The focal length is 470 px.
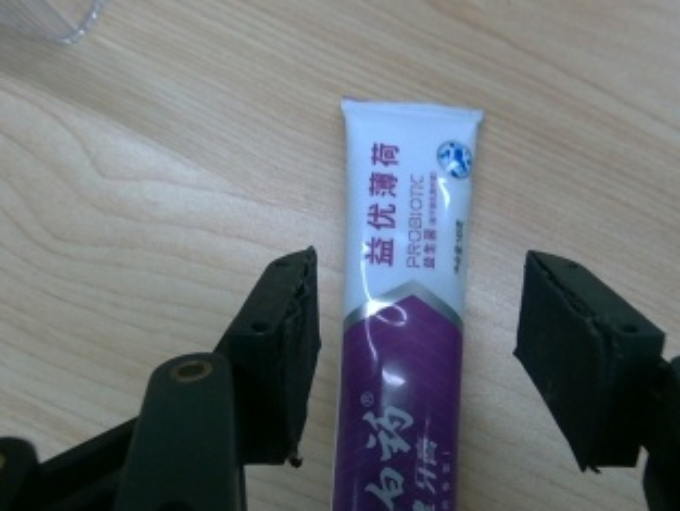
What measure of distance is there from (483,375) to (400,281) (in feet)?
0.137

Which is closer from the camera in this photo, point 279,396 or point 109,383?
point 279,396

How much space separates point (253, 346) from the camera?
72mm

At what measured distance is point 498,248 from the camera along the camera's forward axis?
150 mm

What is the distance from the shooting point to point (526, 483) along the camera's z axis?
136 mm

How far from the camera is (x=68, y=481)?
0.063 m

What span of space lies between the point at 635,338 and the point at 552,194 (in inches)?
3.83

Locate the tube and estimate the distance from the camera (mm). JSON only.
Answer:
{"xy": [405, 312], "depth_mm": 129}

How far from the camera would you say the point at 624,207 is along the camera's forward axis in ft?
0.489

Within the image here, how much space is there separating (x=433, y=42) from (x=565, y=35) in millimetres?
48

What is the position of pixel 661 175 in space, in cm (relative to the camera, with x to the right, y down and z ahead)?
(10.9, -2.7, 15.0)

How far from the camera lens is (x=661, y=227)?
14.7 centimetres

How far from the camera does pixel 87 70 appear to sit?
173 millimetres

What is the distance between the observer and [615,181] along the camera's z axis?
151mm

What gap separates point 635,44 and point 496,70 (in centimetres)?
5.2

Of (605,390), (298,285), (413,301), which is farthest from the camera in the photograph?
(413,301)

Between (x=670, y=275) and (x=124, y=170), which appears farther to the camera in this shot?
(x=124, y=170)

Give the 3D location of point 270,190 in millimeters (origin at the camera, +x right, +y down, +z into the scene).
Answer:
(-23, -22, 160)
